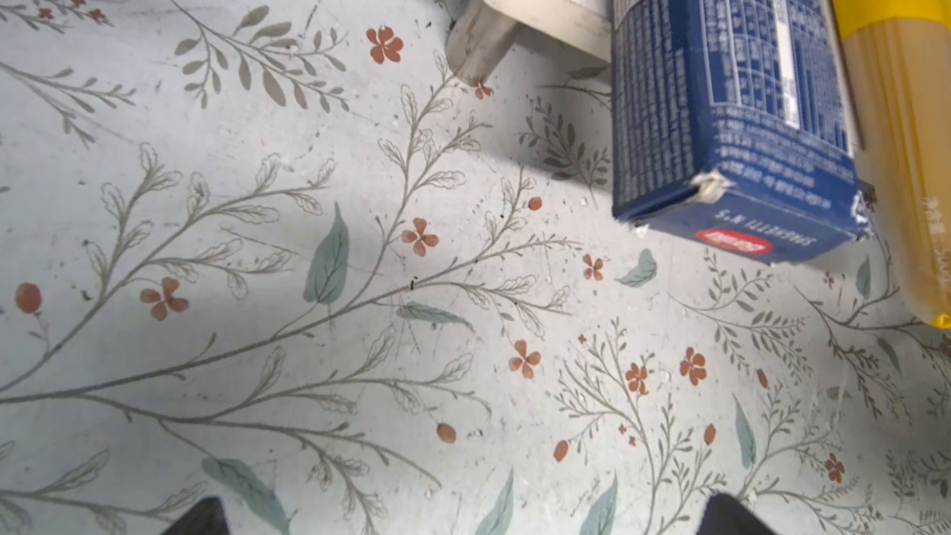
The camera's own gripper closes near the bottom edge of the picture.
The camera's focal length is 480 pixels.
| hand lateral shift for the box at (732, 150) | 6.8 centimeters right. |
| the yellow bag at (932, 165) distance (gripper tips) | 23.1 centimeters. |
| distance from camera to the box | 12.0 centimeters. |
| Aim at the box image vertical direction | Up. |
